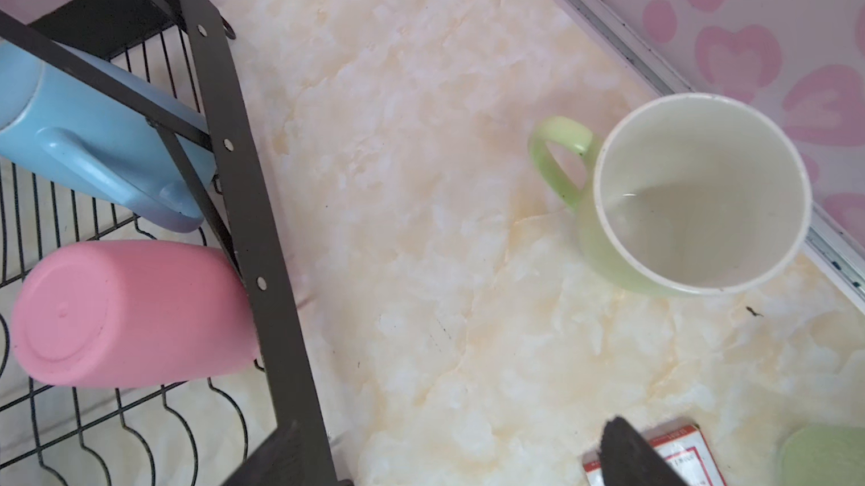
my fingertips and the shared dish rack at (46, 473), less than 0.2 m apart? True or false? false
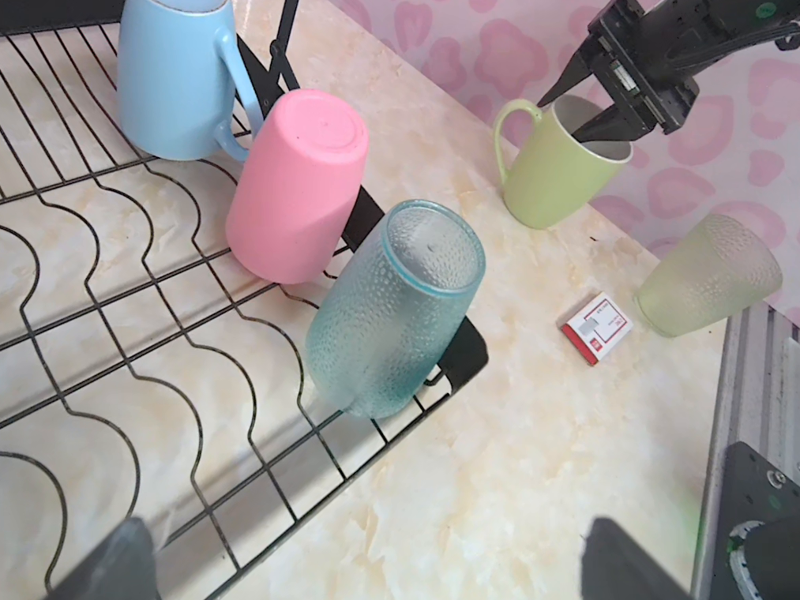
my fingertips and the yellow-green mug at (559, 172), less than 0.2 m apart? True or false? false
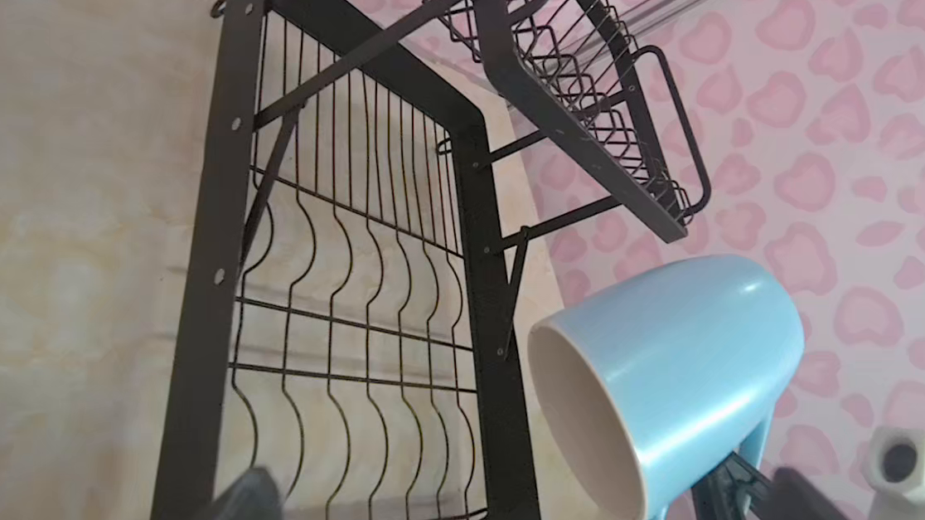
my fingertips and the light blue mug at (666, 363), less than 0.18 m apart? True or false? true
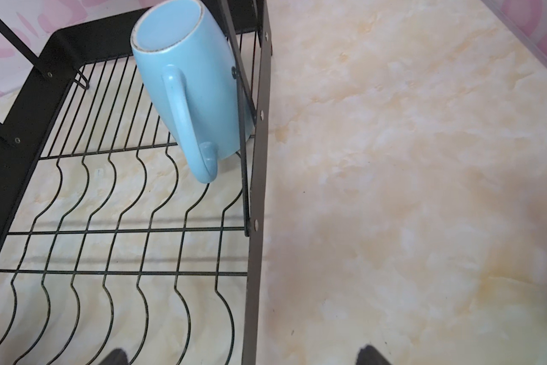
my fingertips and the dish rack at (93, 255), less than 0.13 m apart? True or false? false
